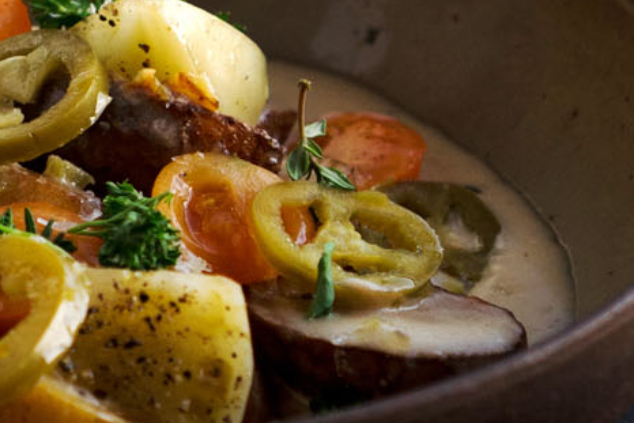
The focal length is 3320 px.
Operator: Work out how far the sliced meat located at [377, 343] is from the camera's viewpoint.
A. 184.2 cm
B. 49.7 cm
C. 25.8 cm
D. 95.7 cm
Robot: B.
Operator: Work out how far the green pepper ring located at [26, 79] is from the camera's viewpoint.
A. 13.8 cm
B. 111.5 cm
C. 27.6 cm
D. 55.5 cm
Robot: D.
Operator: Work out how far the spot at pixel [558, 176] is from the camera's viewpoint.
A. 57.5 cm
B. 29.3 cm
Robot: A.
